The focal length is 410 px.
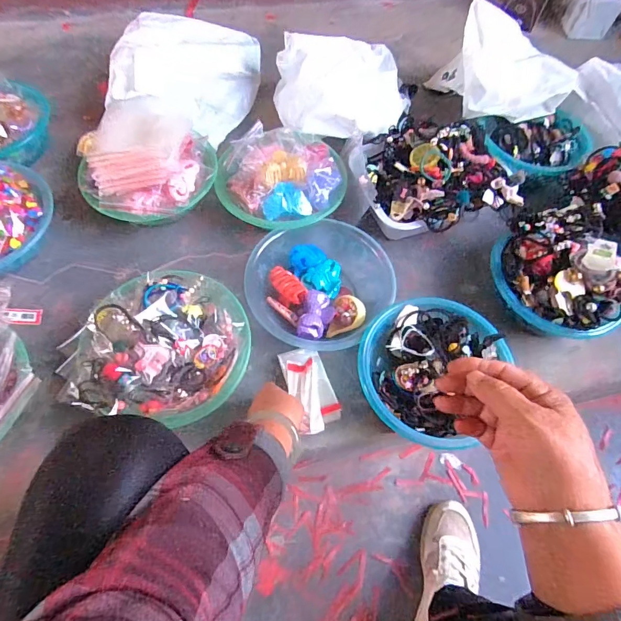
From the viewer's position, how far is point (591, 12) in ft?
3.714

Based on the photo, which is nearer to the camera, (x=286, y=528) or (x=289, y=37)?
(x=286, y=528)

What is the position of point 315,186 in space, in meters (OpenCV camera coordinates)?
(0.010, -0.216, 0.709)

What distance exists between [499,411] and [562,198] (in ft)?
2.155

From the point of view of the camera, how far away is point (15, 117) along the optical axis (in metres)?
0.791

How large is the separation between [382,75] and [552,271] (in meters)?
0.576

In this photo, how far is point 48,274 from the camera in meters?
0.707

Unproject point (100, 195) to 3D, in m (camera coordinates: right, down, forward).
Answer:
(-0.351, -0.193, 0.679)

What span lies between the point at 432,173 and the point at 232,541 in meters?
0.629

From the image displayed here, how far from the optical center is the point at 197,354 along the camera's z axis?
578 millimetres

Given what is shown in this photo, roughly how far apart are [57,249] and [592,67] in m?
1.118

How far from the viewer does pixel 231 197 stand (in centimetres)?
73.1

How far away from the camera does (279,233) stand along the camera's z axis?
69.6cm

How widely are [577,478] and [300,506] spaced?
0.576 metres

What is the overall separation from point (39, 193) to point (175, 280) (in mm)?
327

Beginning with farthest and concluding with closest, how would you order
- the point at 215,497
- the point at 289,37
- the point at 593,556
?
the point at 289,37
the point at 215,497
the point at 593,556

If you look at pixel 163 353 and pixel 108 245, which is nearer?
pixel 163 353

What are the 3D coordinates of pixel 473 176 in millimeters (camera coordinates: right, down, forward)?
(290, -239, 724)

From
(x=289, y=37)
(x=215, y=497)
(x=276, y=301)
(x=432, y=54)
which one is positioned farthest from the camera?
(x=432, y=54)

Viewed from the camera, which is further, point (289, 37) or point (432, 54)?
point (432, 54)

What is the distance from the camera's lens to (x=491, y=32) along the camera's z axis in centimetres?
82.1

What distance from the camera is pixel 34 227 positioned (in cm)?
67.3

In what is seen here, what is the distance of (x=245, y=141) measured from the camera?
2.560 ft
